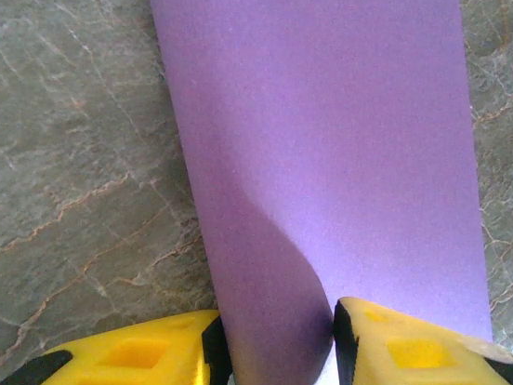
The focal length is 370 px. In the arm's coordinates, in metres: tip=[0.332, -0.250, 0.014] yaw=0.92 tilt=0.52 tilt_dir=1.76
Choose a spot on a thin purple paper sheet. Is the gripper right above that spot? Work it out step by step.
Thin purple paper sheet: at (318, 75)
Where the gripper would land: (269, 318)
Offset right in the image ≈ 0.013 m
Offset up in the image ≈ 0.062 m
Image right, in the arm's axes = (cos(yaw), sin(yaw)) = (cos(0.92), sin(0.92)) = (0.606, 0.796)
Image up, in the arm's axes = (-sin(yaw), cos(yaw)) = (-0.796, 0.606)
Move = offset right × image right + offset up × image up = 0.013 × (0.606, 0.796) + 0.062 × (-0.796, 0.606) = (-0.041, 0.048) m
New position = tip + move = (0.332, -0.250) + (-0.041, 0.048) = (0.291, -0.202) m
Length of the move = √((-0.041)² + 0.048²) = 0.063 m
Lined up (within 0.02 m)? 0.063 ≥ 0.02, so no
